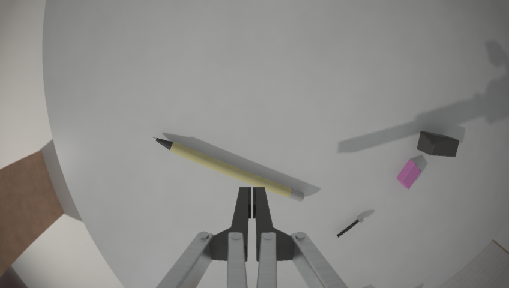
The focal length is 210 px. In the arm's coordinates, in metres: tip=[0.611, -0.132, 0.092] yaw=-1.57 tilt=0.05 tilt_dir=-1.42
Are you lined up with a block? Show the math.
Block: at (409, 174)
Where the gripper would land: (249, 170)
Gap right in the picture ≈ 0.179 m
Gap up in the picture ≈ -0.010 m
Picture right, in the arm's axes = (cos(yaw), sin(yaw)) = (cos(-1.57), sin(-1.57)) = (0.001, -1.000)
Picture up, in the arm's axes = (-sin(yaw), cos(yaw)) = (1.000, 0.001)
Move = gap right · picture right + gap up · picture up = 0.179 · (0.001, -1.000) + (-0.010) · (1.000, 0.001) = (-0.010, -0.179) m
Goal = tip + move = (0.611, -0.132) + (-0.010, -0.179) = (0.601, -0.311) m
Distance to move = √((-0.010)² + (-0.179)²) = 0.179 m
Lined up (within 0.02 m)? 0.179 ≥ 0.02, so no
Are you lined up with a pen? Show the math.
Pen: at (230, 170)
Where the gripper would land: (249, 170)
Gap right in the picture ≈ -0.016 m
Gap up in the picture ≈ 0.004 m
Picture right, in the arm's axes = (cos(yaw), sin(yaw)) = (cos(-1.57), sin(-1.57)) = (0.001, -1.000)
Picture up, in the arm's axes = (-sin(yaw), cos(yaw)) = (1.000, 0.001)
Move = gap right · picture right + gap up · picture up = -0.016 · (0.001, -1.000) + 0.004 · (1.000, 0.001) = (0.004, 0.016) m
Goal = tip + move = (0.611, -0.132) + (0.004, 0.016) = (0.615, -0.116) m
Distance to move = √(0.004² + 0.016²) = 0.016 m
Lined up (within 0.02 m)? 0.016 < 0.02, so yes
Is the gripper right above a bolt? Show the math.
Bolt: at (351, 225)
Where the gripper would land: (249, 170)
Gap right in the picture ≈ 0.114 m
Gap up in the picture ≈ -0.071 m
Picture right, in the arm's axes = (cos(yaw), sin(yaw)) = (cos(-1.57), sin(-1.57)) = (0.001, -1.000)
Picture up, in the arm's axes = (-sin(yaw), cos(yaw)) = (1.000, 0.001)
Move = gap right · picture right + gap up · picture up = 0.114 · (0.001, -1.000) + (-0.071) · (1.000, 0.001) = (-0.071, -0.114) m
Goal = tip + move = (0.611, -0.132) + (-0.071, -0.114) = (0.540, -0.246) m
Distance to move = √((-0.071)² + (-0.114)²) = 0.134 m
Lined up (within 0.02 m)? 0.134 ≥ 0.02, so no
